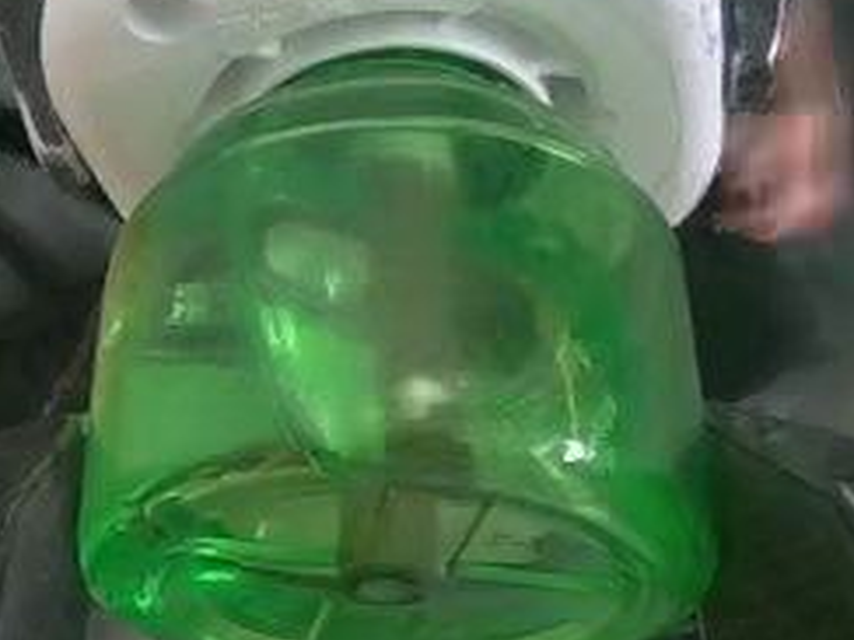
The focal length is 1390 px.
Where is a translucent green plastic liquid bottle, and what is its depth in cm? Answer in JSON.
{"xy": [393, 452], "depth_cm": 8.1}
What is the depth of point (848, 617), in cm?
7.1
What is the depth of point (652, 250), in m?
0.091
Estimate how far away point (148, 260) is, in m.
0.092
